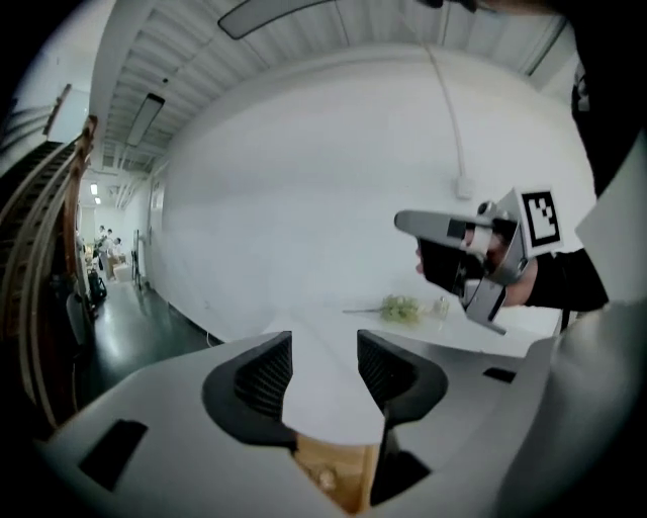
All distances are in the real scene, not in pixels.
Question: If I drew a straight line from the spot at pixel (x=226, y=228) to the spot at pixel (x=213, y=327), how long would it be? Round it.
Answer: Straight-line distance, the spot at pixel (x=226, y=228) to the spot at pixel (x=213, y=327): 96cm.

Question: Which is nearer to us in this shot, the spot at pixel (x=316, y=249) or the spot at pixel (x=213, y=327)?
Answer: For the spot at pixel (x=316, y=249) versus the spot at pixel (x=213, y=327), closer to the camera is the spot at pixel (x=316, y=249).

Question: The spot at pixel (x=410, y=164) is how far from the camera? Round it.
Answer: The range from the camera to the spot at pixel (x=410, y=164) is 59cm.

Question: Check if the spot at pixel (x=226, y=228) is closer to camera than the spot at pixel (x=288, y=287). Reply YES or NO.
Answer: NO

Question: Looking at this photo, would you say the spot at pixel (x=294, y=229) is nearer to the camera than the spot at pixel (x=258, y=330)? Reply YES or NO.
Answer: YES

